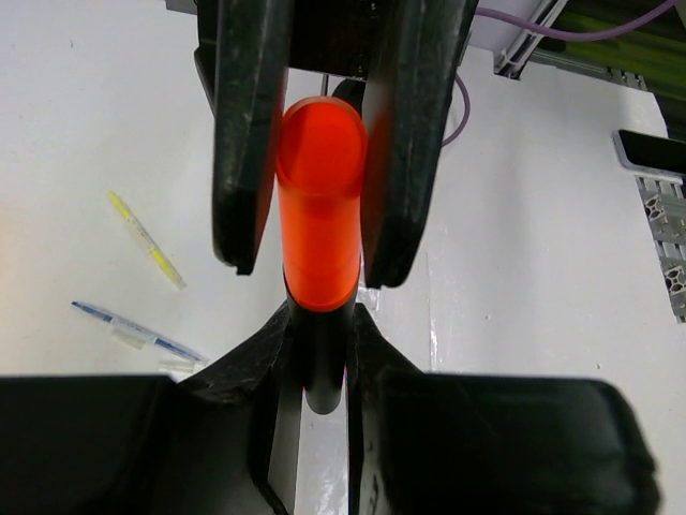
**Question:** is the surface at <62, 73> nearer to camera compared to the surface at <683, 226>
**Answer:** yes

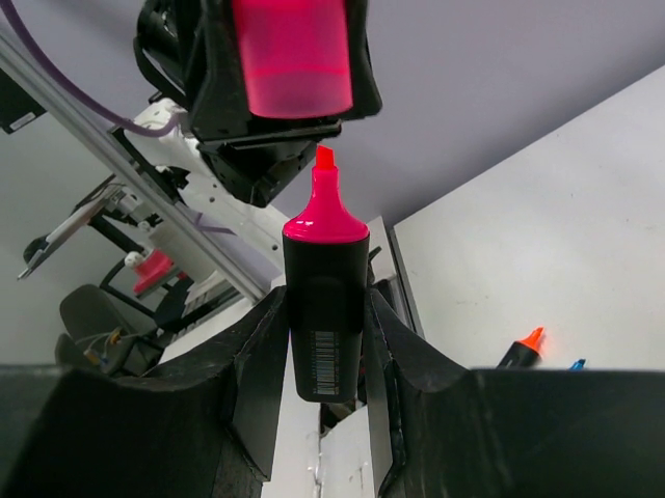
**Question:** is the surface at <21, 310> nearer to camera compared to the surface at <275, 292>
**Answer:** no

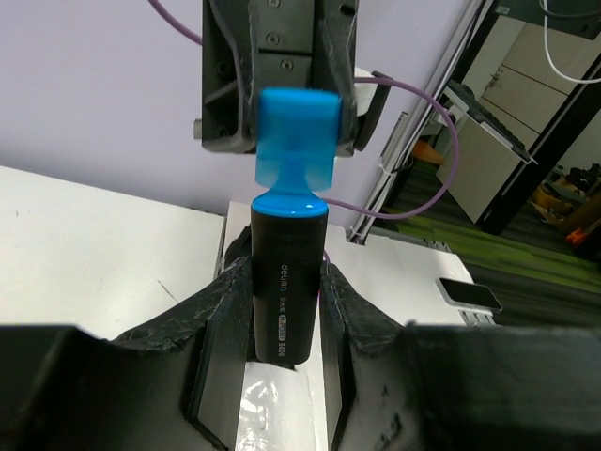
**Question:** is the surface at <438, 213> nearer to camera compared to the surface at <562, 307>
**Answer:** no

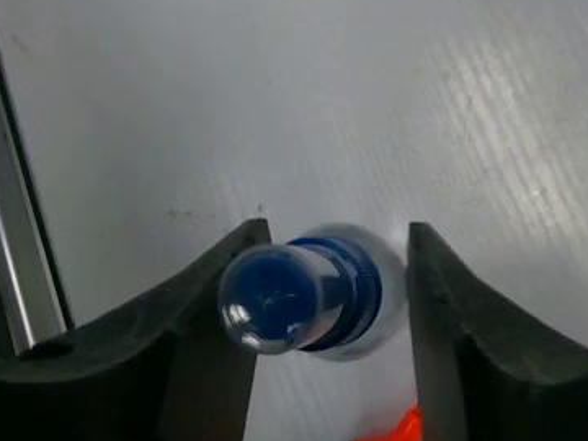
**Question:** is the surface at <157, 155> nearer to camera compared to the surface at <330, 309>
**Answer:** no

